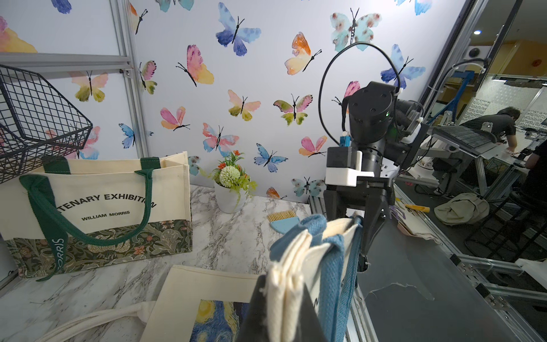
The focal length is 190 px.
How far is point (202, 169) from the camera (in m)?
0.83
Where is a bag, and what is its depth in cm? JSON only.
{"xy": [86, 215], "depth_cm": 38.7}
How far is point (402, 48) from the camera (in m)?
0.63
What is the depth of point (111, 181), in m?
0.39
